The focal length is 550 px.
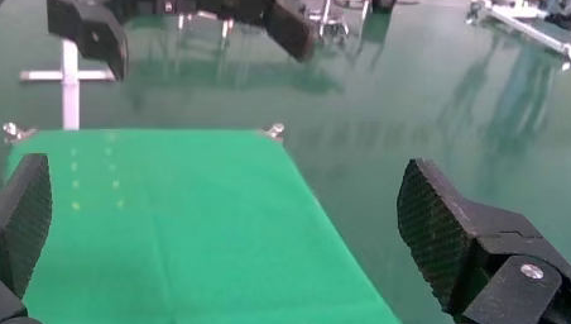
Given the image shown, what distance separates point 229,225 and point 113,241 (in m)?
0.22

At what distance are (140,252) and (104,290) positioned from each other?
10.5 centimetres

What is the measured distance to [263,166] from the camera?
1222mm

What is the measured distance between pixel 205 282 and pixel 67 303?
0.22 metres

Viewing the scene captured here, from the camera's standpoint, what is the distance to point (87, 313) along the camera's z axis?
2.646 ft

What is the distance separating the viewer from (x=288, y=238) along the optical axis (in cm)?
102.8

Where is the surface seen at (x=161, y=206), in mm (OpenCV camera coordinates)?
(-244, 88, 1057)

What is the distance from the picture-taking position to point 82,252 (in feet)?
3.01

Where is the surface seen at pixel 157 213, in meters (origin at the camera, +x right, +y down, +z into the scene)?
(-0.248, 0.099, 1.040)

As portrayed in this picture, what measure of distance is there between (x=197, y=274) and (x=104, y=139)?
486mm

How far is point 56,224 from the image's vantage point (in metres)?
0.97

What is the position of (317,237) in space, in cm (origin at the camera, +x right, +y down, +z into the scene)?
(5.4, 13.7, 103.8)

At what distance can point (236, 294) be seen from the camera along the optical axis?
89.4 centimetres

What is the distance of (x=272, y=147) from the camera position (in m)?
1.29

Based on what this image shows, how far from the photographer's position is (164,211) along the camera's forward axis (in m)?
1.04

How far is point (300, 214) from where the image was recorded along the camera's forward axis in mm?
1090
